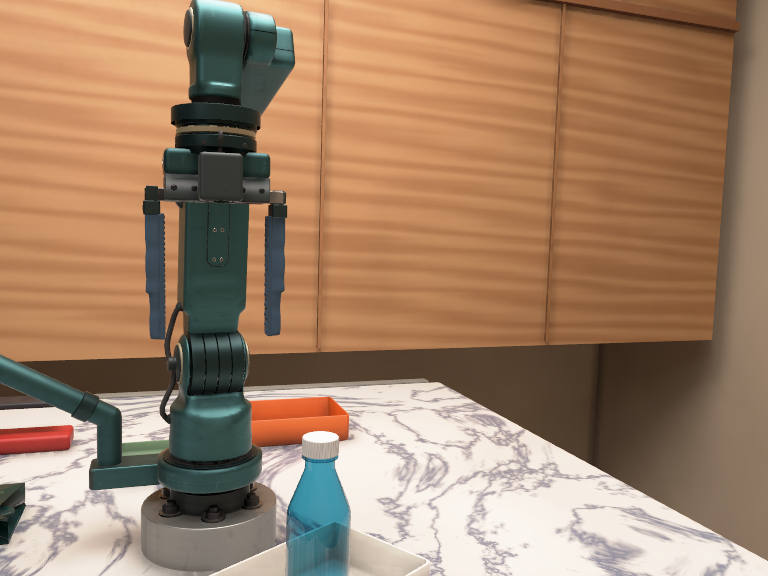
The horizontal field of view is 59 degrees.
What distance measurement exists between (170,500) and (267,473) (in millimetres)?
260

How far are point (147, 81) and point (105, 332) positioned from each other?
0.519 meters

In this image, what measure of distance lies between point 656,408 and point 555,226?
924mm

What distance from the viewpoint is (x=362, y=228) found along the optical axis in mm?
1542

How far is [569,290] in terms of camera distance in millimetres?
1742

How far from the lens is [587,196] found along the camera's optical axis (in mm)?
1735

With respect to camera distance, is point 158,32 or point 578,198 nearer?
point 158,32

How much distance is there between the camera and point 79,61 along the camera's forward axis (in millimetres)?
1320

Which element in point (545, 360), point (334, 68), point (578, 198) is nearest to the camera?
point (334, 68)

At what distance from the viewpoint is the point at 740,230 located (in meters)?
1.944

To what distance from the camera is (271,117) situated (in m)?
1.452

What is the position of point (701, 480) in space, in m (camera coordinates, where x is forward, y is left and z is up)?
(2.080, -0.982, -0.595)

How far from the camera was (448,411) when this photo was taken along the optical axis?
4.407ft

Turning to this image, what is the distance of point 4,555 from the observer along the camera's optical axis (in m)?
0.713

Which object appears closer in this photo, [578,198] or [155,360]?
[578,198]

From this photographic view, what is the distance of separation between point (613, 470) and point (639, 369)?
1.348 feet

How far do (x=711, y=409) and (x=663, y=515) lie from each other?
1336 millimetres

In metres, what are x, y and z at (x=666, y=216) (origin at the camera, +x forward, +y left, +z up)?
(1.824, -0.766, 0.194)

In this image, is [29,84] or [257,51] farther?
[29,84]

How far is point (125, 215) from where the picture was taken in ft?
4.504

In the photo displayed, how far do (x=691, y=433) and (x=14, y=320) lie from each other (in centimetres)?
191.4

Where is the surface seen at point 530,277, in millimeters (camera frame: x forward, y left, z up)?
(1701, -370, 27)

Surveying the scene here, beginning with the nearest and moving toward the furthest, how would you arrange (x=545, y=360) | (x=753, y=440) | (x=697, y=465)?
(x=753, y=440) → (x=697, y=465) → (x=545, y=360)
